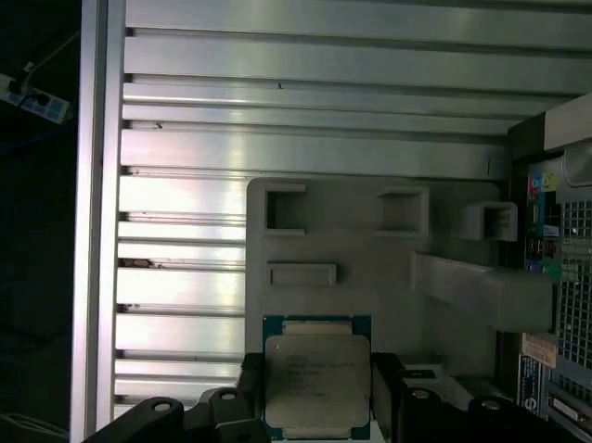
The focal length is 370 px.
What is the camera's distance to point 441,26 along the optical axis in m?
0.321

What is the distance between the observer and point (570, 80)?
1.056 feet

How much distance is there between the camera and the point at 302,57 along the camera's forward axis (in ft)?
1.046

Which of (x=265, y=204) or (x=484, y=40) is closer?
(x=265, y=204)

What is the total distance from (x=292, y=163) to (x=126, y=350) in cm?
21.8

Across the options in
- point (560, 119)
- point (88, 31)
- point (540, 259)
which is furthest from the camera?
point (88, 31)

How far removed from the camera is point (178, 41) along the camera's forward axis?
0.316 metres

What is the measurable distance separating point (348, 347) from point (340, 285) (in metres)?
0.163

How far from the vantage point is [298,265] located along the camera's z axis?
0.985ft

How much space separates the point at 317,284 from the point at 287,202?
0.073 meters

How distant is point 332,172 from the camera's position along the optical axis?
31.8 centimetres

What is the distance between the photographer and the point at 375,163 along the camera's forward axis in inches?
12.56

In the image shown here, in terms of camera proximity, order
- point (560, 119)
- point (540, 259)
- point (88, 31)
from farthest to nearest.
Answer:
point (88, 31) → point (540, 259) → point (560, 119)

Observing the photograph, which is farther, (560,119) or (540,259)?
(540,259)

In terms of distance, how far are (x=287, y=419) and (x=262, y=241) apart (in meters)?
0.178

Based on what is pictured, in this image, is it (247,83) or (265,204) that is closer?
(265,204)

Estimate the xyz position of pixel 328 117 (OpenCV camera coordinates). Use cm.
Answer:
(2.9, -9.0, 32.0)

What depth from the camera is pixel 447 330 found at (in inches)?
12.39

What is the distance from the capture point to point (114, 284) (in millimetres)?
313

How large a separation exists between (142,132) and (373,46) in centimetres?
21.4

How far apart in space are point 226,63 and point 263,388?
27.0cm

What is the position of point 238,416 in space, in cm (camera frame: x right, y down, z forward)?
(-1.6, 5.4, 10.0)

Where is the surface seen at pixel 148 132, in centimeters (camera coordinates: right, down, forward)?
(-12.7, -7.7, 31.6)
